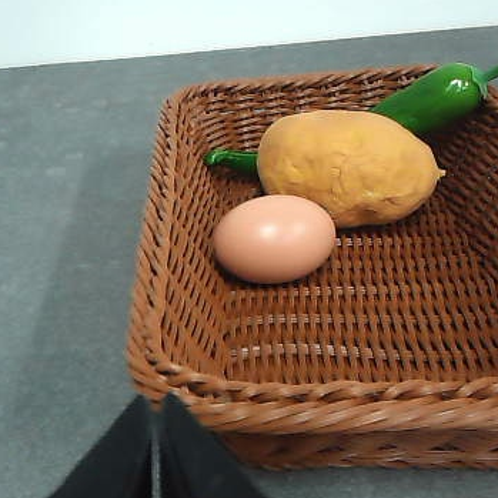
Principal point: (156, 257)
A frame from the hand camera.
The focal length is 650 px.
Q1. Please state where the green pepper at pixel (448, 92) is relative to the camera as three numbers (x, y, z) in inches, using axes x right, y down, z forward.
A1. [6.4, -3.6, 14.3]

Q2. Give the position of the egg in the camera frame (x right, y down, z forward), in inches.
A2. [2.2, -0.3, 11.9]

